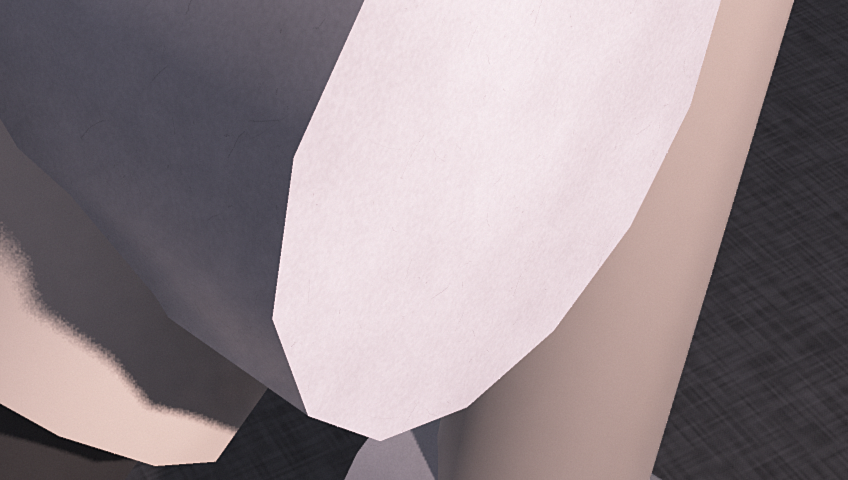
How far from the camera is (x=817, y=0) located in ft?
3.68

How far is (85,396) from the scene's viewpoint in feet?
0.73

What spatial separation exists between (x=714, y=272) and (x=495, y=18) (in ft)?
2.38

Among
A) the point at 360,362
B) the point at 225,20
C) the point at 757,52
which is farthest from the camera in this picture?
the point at 757,52

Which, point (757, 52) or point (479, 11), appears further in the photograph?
point (757, 52)

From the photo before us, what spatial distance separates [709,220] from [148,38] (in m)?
0.31

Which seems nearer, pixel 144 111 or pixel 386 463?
pixel 144 111

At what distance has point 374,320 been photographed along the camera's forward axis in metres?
0.21

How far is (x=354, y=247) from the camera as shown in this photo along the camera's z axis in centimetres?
19.9

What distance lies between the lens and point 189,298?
0.21 metres

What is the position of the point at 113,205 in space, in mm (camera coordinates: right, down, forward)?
(-43, -5, 206)

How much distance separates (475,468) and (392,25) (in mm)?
373

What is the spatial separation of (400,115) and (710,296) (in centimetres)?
71.9

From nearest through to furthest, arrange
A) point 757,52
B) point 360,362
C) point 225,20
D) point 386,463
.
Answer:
point 225,20
point 360,362
point 757,52
point 386,463

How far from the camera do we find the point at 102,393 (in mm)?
225

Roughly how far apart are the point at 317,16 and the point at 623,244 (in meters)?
0.30

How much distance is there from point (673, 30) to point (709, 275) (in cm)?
27.1

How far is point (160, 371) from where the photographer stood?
0.23m

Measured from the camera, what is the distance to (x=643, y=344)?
19.48 inches

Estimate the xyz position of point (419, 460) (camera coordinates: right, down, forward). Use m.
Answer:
(-0.002, 0.085, 0.572)

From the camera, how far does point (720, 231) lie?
48.6cm

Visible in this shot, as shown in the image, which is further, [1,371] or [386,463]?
[386,463]

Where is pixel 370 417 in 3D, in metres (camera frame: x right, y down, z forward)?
(-0.008, 0.027, 0.225)
